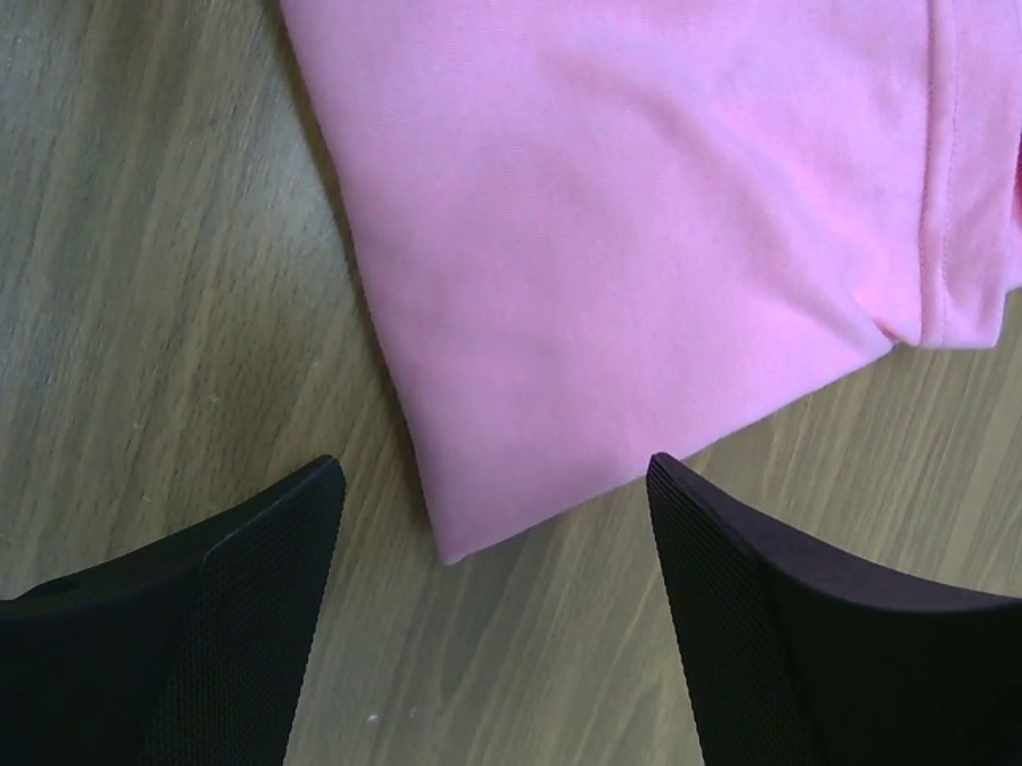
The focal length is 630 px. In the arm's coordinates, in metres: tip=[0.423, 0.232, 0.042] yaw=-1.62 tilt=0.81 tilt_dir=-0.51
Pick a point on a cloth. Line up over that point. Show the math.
Cloth: pixel (644, 219)
Going straight down, the gripper lands at: (464, 450)
Gap right in the picture ≈ 0.055 m
Gap up in the picture ≈ 0.061 m
Picture right, in the arm's axes = (cos(yaw), sin(yaw)) = (cos(-1.62), sin(-1.62)) = (-0.049, -0.999)
Picture up, in the arm's axes = (-sin(yaw), cos(yaw)) = (0.999, -0.049)
Move = gap right × picture right + gap up × picture up = 0.055 × (-0.049, -0.999) + 0.061 × (0.999, -0.049) = (0.058, -0.058) m
Target = tip + move = (0.423, 0.232) + (0.058, -0.058) = (0.481, 0.174) m
Distance to move = √(0.058² + (-0.058)²) = 0.082 m
Lined up to begin with (within 0.02 m)? 0.082 ≥ 0.02, so no
